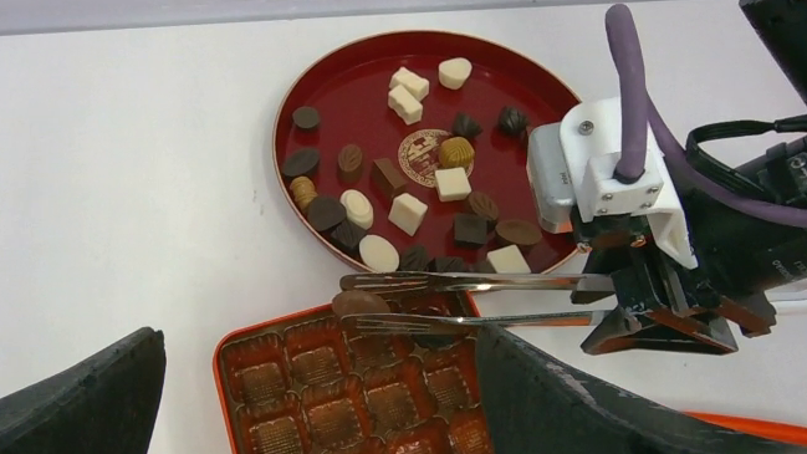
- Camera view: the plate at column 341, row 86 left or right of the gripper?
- For the plate at column 341, row 86, it's right.
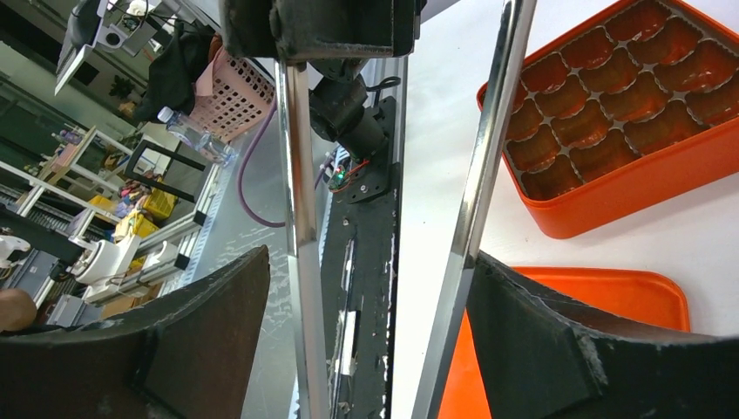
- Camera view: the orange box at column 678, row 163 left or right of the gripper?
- For the orange box at column 678, row 163, it's right.
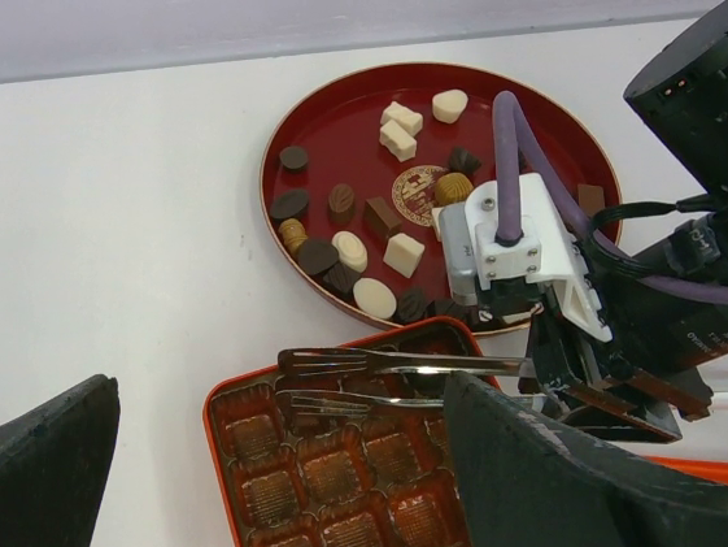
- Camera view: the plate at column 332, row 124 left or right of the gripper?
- For the plate at column 332, row 124, it's right.
